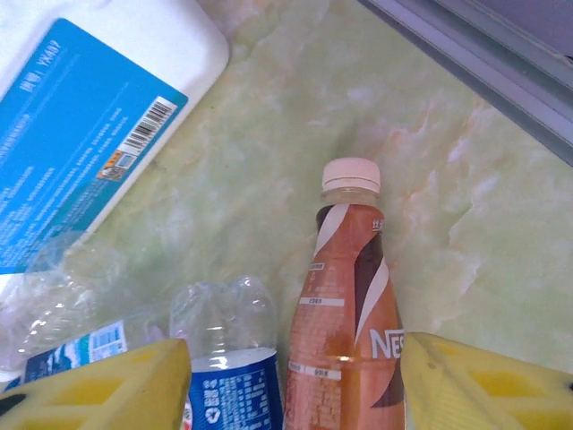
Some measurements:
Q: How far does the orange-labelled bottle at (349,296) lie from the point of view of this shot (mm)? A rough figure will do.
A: 161 mm
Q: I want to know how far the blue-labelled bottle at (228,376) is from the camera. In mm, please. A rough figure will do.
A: 175 mm
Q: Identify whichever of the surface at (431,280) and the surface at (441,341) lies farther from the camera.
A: the surface at (431,280)
